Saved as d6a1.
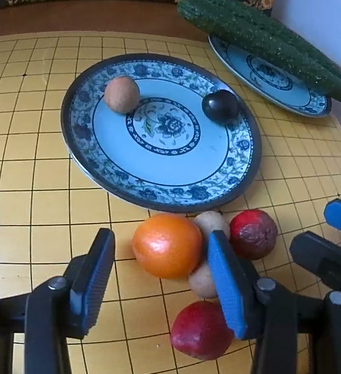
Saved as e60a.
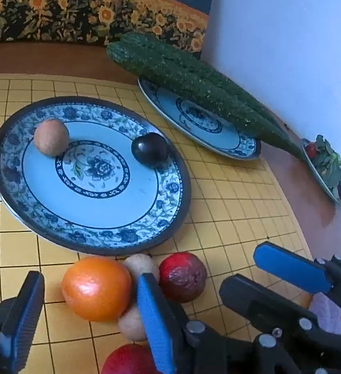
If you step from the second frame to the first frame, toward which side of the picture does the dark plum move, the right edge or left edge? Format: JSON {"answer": "right edge"}
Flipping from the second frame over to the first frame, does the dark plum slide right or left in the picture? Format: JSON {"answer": "right"}
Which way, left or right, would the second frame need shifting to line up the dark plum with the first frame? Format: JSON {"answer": "right"}
